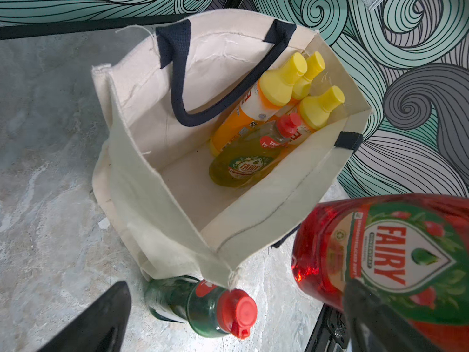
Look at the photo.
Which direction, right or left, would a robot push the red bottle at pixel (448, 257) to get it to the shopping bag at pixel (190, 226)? Left.
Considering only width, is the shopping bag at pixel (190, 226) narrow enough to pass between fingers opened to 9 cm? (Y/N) N.
